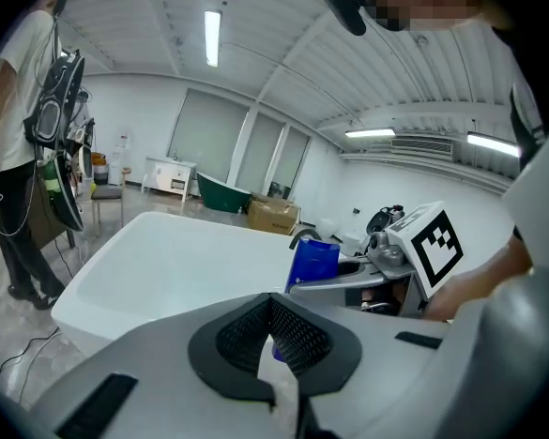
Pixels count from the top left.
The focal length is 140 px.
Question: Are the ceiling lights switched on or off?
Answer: The ceiling lights are switched on.

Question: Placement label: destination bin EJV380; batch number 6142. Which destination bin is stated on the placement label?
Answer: Bin EJV380

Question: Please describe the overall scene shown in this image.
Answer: The image shows a bright indoor room with white walls, a white ceiling and fluorescent lights, viewed through a wide-angle camera. A large white tub occupies the centre, with a dark green tub, a cardboard box and a white cabinet towards the back. A person wearing equipment on the back stands at the left, and a gripper with black textured pads appears in the foreground.

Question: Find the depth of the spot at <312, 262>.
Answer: 0.16 m.

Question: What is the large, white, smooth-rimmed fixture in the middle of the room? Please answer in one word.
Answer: Bathtub

